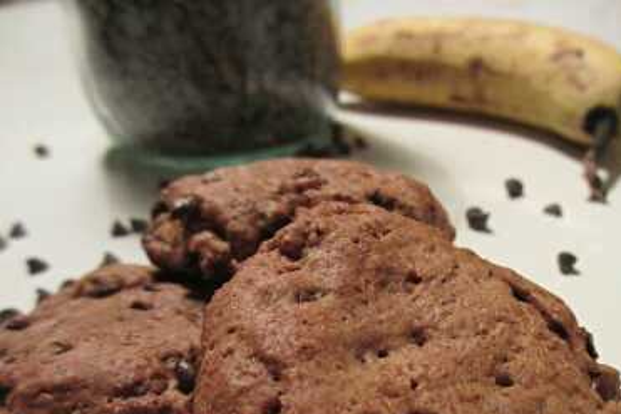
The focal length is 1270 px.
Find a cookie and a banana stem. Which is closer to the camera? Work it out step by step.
Cookie: at (266, 207), depth ≈ 30.8 cm
Banana stem: at (598, 153), depth ≈ 44.7 cm
Compare the depths: 30.8 < 44.7
Closer: cookie
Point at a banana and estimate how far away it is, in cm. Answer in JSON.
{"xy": [497, 74], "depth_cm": 47.9}
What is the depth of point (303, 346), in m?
0.270
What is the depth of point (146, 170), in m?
0.446
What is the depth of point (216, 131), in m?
0.421
